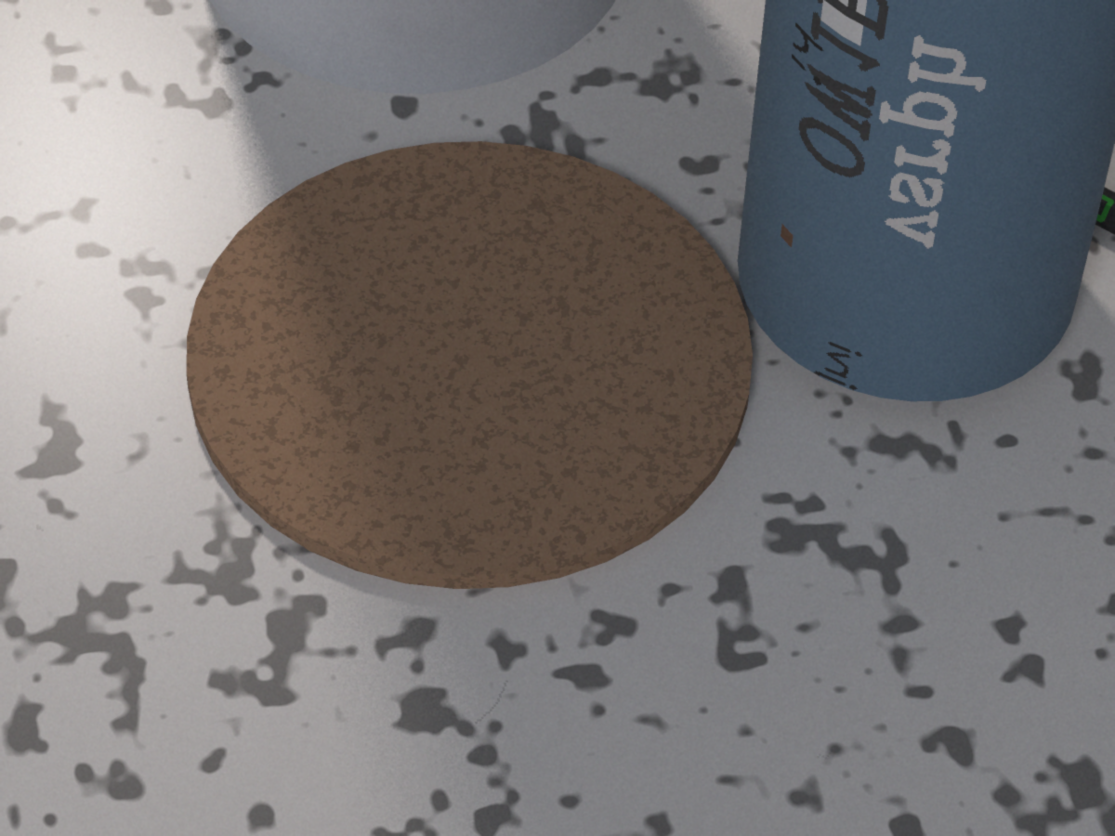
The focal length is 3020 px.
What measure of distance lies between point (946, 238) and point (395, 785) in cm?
12.6

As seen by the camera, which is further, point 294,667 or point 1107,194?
point 1107,194

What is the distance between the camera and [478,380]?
0.531 metres

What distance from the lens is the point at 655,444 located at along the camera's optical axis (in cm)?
52.3

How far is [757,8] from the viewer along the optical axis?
597 mm

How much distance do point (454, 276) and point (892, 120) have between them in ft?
0.334

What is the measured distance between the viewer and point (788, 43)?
485mm

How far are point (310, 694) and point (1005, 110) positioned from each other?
146 mm

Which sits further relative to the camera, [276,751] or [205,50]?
[205,50]

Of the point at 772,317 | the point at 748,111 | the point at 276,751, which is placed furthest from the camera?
the point at 748,111

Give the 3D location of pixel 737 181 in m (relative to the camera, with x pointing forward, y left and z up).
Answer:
(0.568, -0.034, 0.044)

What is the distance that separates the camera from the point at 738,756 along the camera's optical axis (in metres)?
0.488

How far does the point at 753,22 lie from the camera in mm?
595

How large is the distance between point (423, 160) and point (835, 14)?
11.8 cm

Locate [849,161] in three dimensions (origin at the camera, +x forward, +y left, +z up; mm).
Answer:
(488, -47, 42)

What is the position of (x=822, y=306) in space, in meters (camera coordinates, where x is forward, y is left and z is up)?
(0.517, -0.045, 0.019)

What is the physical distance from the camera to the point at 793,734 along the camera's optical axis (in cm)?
49.1

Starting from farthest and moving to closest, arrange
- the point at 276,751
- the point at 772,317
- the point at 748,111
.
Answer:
the point at 748,111, the point at 772,317, the point at 276,751

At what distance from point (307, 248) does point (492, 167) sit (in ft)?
0.130

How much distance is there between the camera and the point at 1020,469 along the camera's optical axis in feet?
1.727

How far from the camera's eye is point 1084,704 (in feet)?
1.627

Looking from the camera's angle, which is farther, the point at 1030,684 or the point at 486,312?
the point at 486,312

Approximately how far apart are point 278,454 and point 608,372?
0.060 m
